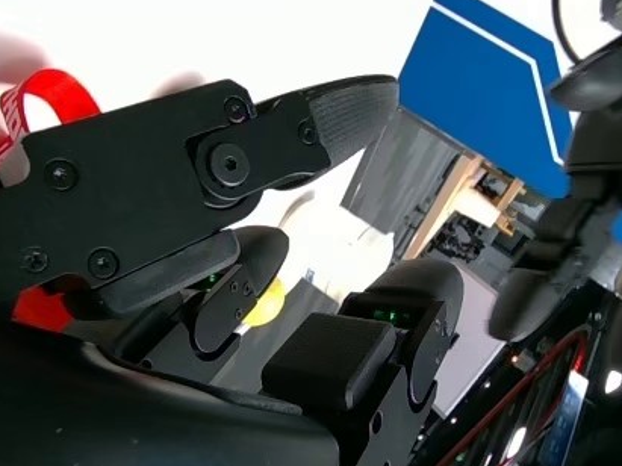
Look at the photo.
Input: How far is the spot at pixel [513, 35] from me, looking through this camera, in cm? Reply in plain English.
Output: The spot at pixel [513, 35] lies at roughly 107.0 cm from the camera.
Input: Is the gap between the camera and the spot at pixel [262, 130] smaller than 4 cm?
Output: no
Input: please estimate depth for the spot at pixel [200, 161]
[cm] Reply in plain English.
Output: The spot at pixel [200, 161] lies at roughly 9.2 cm from the camera.
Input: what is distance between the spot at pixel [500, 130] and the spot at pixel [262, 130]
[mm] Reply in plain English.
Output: The direct distance between the spot at pixel [500, 130] and the spot at pixel [262, 130] works out to 1163 mm.
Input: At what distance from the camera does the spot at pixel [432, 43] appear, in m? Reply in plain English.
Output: Measured from the camera, the spot at pixel [432, 43] is 1.176 m away.
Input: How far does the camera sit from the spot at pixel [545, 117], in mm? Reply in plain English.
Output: The spot at pixel [545, 117] appears at a camera distance of 1105 mm.
